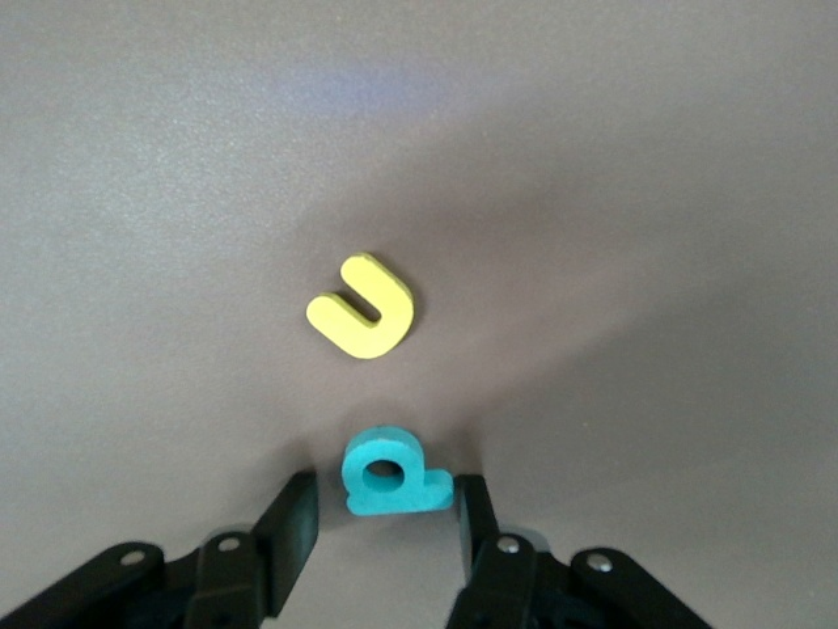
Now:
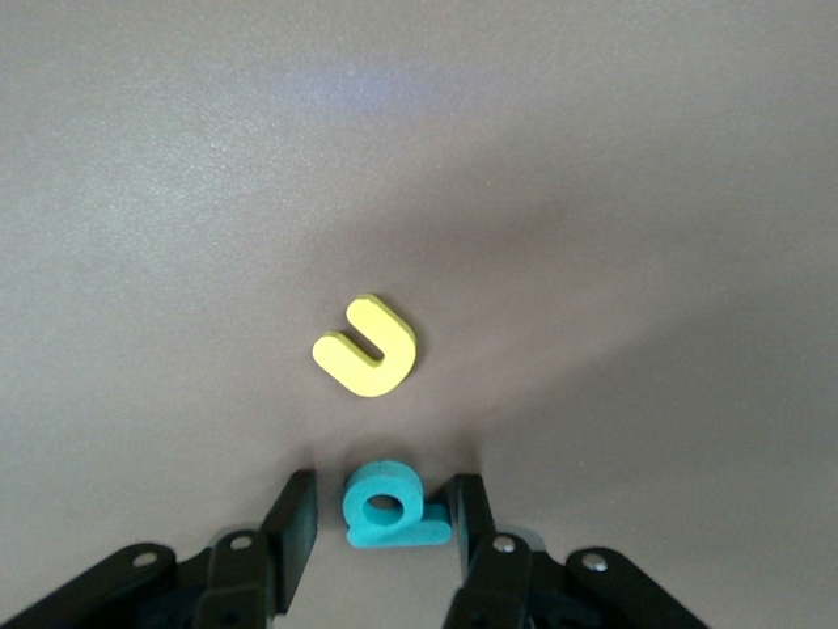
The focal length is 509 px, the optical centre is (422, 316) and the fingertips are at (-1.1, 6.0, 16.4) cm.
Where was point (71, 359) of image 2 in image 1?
[56, 328]
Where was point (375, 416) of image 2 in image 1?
[373, 379]
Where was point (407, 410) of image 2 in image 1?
[406, 374]
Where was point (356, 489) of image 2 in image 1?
[355, 455]
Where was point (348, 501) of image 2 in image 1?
[347, 467]
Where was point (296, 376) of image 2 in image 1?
[290, 341]
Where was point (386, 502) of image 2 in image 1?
[386, 469]
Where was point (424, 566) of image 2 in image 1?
[427, 533]
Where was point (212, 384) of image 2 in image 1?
[204, 351]
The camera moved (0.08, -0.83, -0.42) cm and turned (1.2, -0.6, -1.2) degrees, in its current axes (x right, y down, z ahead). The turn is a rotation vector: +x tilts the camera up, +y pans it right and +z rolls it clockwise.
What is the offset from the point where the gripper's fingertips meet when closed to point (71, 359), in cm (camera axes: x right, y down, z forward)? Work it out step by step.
In image 1: (56, 328)
Lens distortion: small
Without the rotation = (56, 328) rotated by (-1.2, 0.6, 1.2) degrees = (64, 331)
Parallax in y = 331 - 359 = -28 px
Pixels from centre = 331 - 316 = 15 px
Depth = (focal length × move down - pixels from centre × move ahead) / parallax = (509 × (-0.83) - 15 × (-0.42)) / (-28) = (-422.47 - (-6.3)) / (-28) = -416.17 / (-28) = 14.9 cm
Right of the camera = (x - centre x) × depth / focal length = (71 - 422) × 14.9 / 509 = -10.3 cm
Down from the camera = (y - centre y) × depth / focal length = (359 - 316) × 14.9 / 509 = 1.3 cm
Offset = (right, down, depth) - fingertips = (-10.3, 1.3, 14.9) - (-1.1, 6.0, 16.4) = (-9.2, -4.7, -1.5) cm
Would the fingertips close on that exact spot? no
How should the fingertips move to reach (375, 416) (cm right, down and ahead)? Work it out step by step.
In image 1: (373, 379)
Lens distortion: small
Without the rotation = (373, 379) rotated by (-1.2, 0.6, 1.2) degrees = (377, 389)
Parallax in y = 389 - 416 = -27 px
Pixels from centre = 389 - 316 = 73 px
Depth = (focal length × move down - pixels from centre × move ahead) / parallax = (509 × (-0.83) - 73 × (-0.42)) / (-27) = (-422.47 - (-30.66)) / (-27) = -391.81 / (-27) = 14.5 cm
Right of the camera = (x - centre x) × depth / focal length = (375 - 422) × 14.5 / 509 = -1.3 cm
Down from the camera = (y - centre y) × depth / focal length = (416 - 316) × 14.5 / 509 = 2.8 cm
Offset = (right, down, depth) - fingertips = (-1.3, 2.8, 14.5) - (-1.1, 6.0, 16.4) = (-0.2, -3.2, -1.9) cm
Would the fingertips close on that exact spot? no
